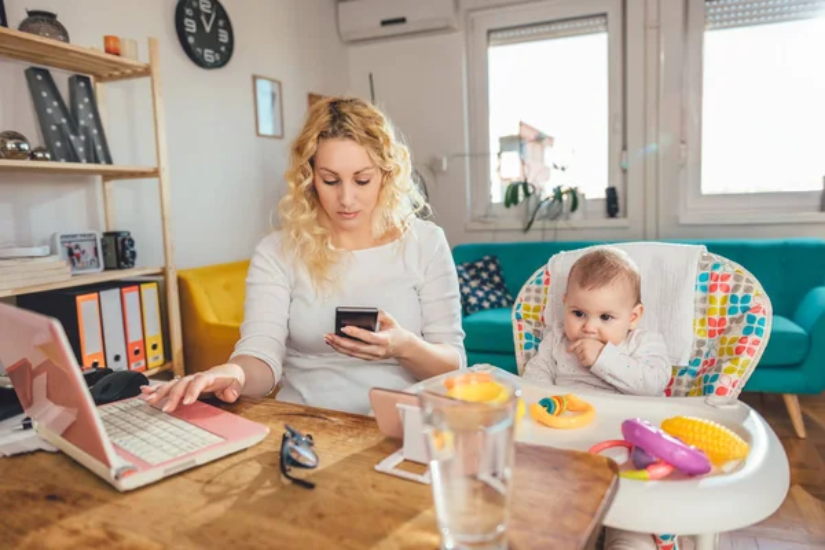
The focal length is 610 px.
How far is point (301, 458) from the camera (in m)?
0.77
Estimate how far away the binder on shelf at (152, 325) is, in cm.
238.3
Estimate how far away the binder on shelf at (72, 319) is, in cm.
210.0
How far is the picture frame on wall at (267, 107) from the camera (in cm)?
341.2
